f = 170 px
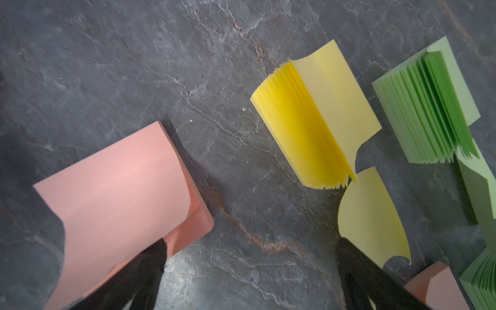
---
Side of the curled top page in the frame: right.
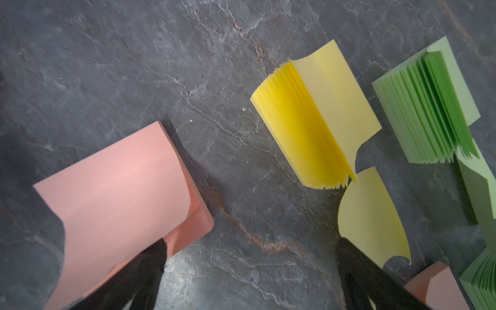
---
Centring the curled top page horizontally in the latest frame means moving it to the left.
